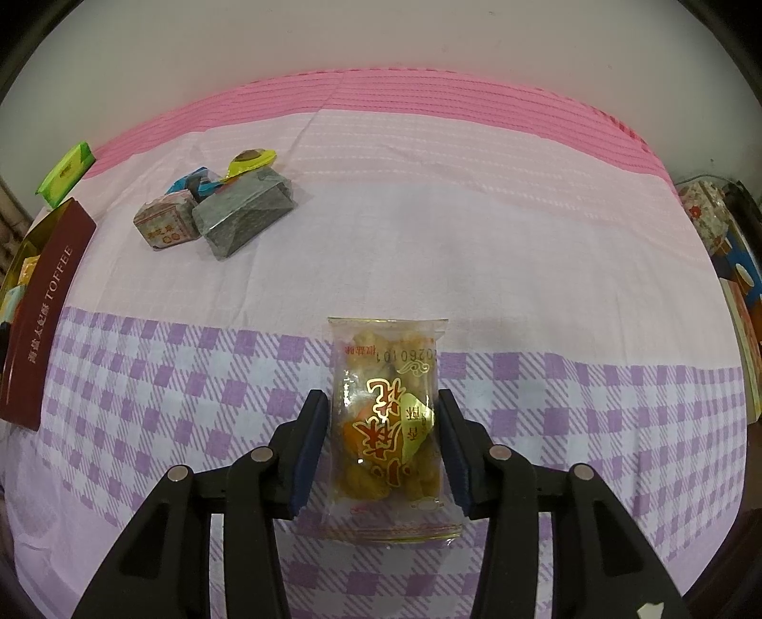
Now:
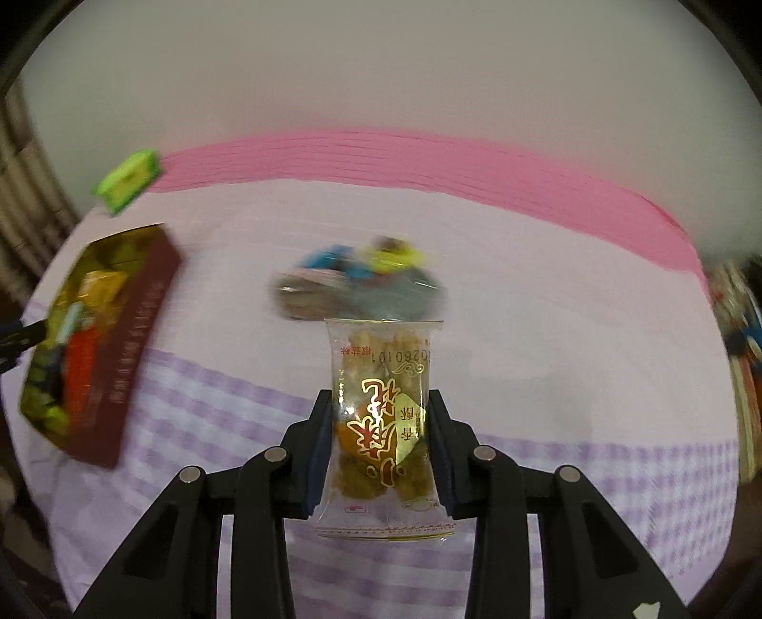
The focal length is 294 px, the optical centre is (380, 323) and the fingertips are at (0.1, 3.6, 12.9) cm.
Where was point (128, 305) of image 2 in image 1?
[41, 272]
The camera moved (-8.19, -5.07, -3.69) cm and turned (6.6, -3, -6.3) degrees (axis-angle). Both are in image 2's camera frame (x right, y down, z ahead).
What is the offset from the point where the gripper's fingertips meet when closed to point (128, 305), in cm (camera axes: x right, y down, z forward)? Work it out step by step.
In image 1: (41, 272)
Lens distortion: too large to triangulate
Depth ≈ 17.6 cm
Right of the camera ≈ -20.9 cm
Down from the camera ≈ -1.5 cm
Offset = (right, down, depth) - fingertips = (-20.9, -1.5, 17.6) - (0.1, 3.6, 12.9) = (-21.0, -5.1, 4.7) cm
Between the fingers? no
